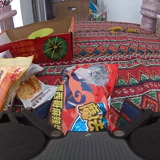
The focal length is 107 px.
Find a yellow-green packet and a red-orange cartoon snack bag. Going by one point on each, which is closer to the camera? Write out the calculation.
Yellow-green packet: at (40, 34), depth ≈ 19.8 cm
Red-orange cartoon snack bag: at (87, 88), depth ≈ 12.8 cm
Compare the depths: 12.8 < 19.8
Closer: red-orange cartoon snack bag
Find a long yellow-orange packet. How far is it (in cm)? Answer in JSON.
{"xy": [1, 85], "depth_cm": 12.6}
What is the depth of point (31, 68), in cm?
18.6
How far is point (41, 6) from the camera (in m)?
3.08
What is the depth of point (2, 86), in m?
0.12
